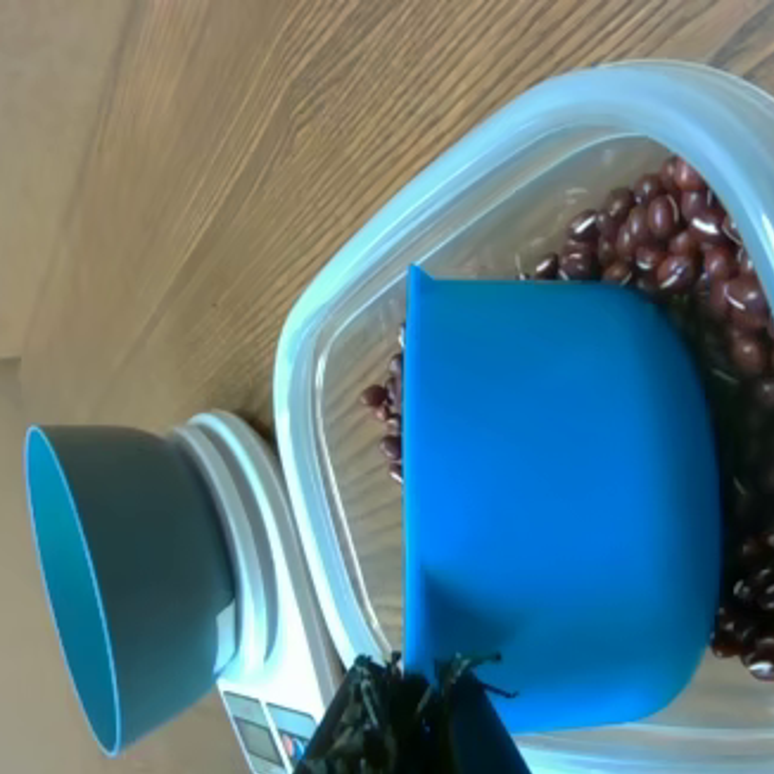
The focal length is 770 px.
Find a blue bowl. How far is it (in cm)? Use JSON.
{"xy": [136, 568], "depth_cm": 32.7}
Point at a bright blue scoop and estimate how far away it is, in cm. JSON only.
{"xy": [559, 435], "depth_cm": 11.5}
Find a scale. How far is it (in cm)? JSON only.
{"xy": [278, 680], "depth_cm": 39.5}
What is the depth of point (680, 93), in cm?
9.9
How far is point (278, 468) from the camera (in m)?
0.383
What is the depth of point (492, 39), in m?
0.225
